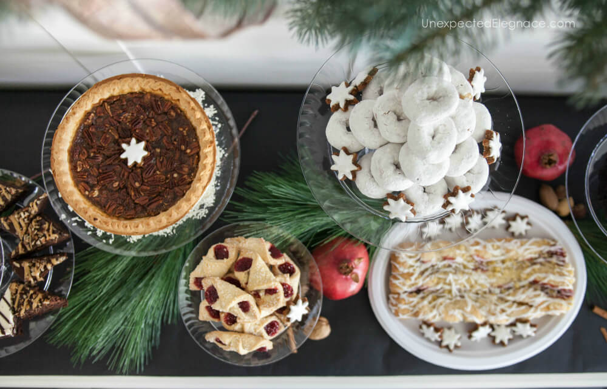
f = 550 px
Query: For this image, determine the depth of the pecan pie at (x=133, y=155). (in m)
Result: 0.790 metres
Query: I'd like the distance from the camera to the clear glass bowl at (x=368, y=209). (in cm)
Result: 77.7 centimetres
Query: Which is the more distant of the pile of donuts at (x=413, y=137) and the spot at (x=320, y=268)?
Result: The spot at (x=320, y=268)
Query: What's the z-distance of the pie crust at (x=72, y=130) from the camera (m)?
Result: 0.793 metres
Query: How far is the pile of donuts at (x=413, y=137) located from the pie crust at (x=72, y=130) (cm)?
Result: 49.1 centimetres
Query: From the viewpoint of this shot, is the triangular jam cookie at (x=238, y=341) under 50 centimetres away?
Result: No
